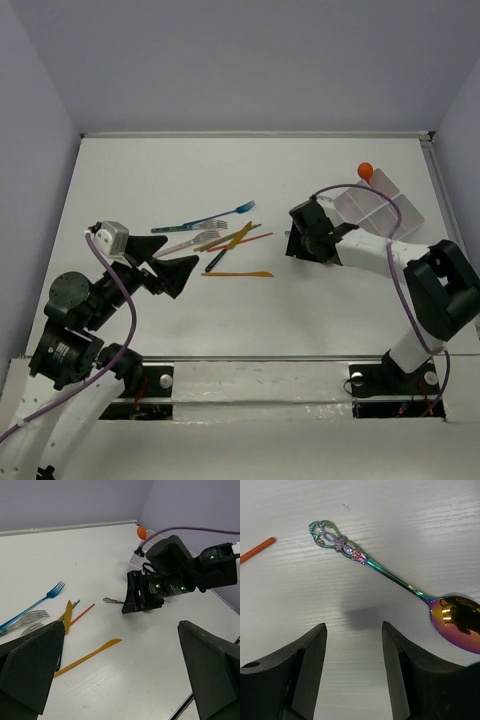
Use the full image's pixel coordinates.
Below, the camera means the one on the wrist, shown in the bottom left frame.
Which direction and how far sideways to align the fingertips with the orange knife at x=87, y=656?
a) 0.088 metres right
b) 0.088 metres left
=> b) 0.088 metres left
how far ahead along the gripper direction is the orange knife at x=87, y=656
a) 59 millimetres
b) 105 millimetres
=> b) 105 millimetres
